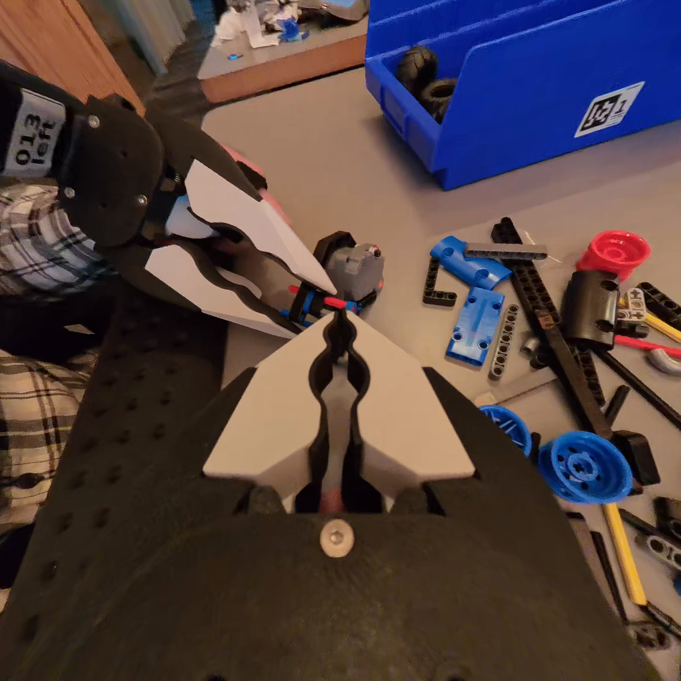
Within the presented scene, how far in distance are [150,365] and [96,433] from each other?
0.051 m

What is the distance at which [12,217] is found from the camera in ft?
0.834

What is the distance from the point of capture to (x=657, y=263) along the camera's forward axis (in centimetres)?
19.6

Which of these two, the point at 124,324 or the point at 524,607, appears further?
the point at 124,324

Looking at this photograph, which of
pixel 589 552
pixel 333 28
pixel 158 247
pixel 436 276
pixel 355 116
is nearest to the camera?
pixel 589 552

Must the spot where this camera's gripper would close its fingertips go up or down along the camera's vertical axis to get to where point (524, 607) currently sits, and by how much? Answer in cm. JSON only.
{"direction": "down", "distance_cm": 5.4}

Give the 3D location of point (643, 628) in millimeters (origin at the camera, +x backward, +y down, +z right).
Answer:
(-115, 116, 122)

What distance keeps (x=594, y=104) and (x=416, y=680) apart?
0.358 metres

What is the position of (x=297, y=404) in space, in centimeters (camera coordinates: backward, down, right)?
(-8.1, 1.8, -1.2)

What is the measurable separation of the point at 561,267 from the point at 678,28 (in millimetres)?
174

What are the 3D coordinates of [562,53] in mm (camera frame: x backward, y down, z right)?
(-189, -190, 147)

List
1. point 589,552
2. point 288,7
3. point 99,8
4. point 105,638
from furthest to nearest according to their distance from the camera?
point 99,8 → point 288,7 → point 589,552 → point 105,638

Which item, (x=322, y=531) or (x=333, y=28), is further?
(x=333, y=28)

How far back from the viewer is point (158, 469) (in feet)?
0.210

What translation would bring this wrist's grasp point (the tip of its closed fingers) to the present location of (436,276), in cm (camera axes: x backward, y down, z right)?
(-6.1, -3.3, 7.1)

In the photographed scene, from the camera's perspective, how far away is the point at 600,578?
4.75 inches

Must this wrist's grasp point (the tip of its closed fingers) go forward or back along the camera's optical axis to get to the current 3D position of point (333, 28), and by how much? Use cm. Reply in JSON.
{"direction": "forward", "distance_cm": 30.6}

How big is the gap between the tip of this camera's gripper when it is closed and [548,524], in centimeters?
11.6

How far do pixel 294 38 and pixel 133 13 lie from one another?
13.450ft

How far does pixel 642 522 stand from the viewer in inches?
5.07

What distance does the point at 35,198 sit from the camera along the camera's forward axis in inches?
10.22

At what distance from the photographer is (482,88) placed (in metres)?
0.196

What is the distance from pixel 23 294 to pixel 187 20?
5.780 metres

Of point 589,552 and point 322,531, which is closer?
point 322,531

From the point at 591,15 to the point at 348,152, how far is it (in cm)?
21.6

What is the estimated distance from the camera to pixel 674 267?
192 mm

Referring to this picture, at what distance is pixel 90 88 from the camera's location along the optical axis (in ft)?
1.320
